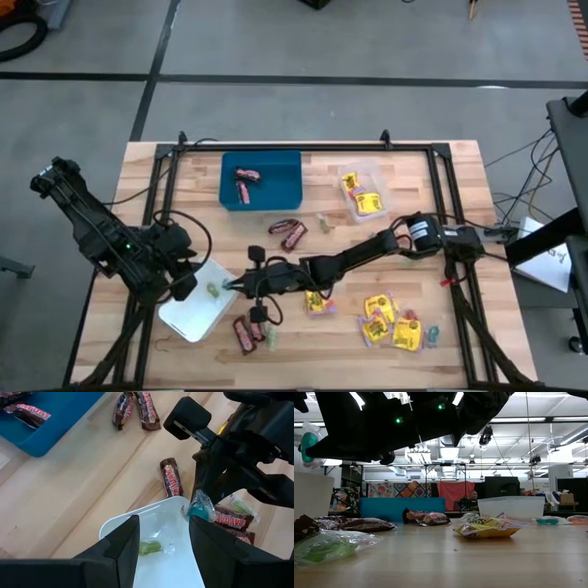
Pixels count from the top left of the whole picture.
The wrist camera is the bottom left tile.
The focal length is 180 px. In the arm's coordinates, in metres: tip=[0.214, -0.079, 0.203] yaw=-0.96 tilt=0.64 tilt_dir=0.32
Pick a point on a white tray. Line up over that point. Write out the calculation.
White tray: at (163, 527)
Where the gripper would land: (130, 532)
Gap right in the image ≈ 0.058 m
Gap up in the image ≈ 0.008 m
Image right, in the arm's axes = (cos(yaw), sin(yaw)) = (cos(-0.96), sin(-0.96)) = (0.574, -0.819)
Image up, in the arm's axes = (-sin(yaw), cos(yaw)) = (0.819, 0.574)
Move = gap right · image right + gap up · image up = 0.058 · (0.574, -0.819) + 0.008 · (0.819, 0.574) = (0.040, -0.043) m
Goal = tip + move = (0.214, -0.079) + (0.040, -0.043) = (0.254, -0.122) m
Length of the move = √(0.040² + (-0.043)²) = 0.059 m
Already lined up (within 0.02 m)? 0.059 ≥ 0.02, so no
